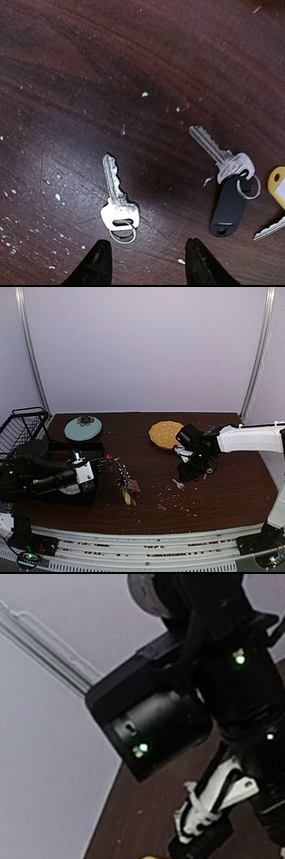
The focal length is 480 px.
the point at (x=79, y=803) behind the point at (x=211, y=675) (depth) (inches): 22.1
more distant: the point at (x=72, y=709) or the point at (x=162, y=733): point at (x=72, y=709)
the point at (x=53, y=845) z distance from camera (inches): 31.2
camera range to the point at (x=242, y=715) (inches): 12.4
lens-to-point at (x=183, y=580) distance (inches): 10.5
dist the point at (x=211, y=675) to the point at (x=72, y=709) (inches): 26.7
